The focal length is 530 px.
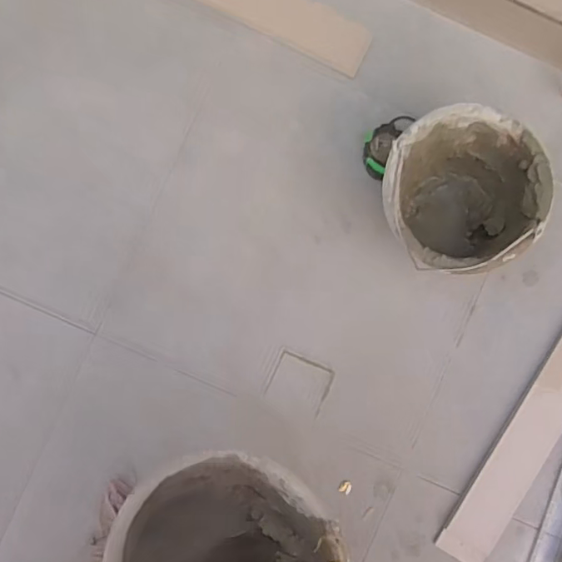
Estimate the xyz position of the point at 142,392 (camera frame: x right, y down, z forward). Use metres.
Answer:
(-0.245, 0.206, 0.956)

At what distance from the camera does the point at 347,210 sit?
0.967 metres

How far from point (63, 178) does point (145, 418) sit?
1.471ft

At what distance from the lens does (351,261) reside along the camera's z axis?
3.132ft

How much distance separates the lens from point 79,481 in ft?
3.053

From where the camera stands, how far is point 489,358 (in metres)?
0.899

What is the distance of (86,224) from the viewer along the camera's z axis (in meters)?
0.990

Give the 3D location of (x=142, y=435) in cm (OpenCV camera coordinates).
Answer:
(-24.5, 28.1, 94.5)

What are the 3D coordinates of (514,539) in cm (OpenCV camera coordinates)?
(41.6, 46.2, 84.7)

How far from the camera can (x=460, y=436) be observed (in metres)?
0.879

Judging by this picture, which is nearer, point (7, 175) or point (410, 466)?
point (410, 466)

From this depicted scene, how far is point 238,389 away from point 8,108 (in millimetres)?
634

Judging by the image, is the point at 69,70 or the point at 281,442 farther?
the point at 69,70

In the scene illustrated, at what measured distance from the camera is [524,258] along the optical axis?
931 mm

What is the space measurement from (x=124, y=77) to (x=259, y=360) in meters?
0.539

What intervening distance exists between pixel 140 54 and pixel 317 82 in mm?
308

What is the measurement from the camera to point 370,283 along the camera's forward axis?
947 millimetres

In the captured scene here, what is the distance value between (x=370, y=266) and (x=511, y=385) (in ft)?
1.085

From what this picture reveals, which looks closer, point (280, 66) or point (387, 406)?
point (387, 406)

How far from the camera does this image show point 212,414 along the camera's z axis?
0.937m

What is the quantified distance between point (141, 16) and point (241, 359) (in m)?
0.619
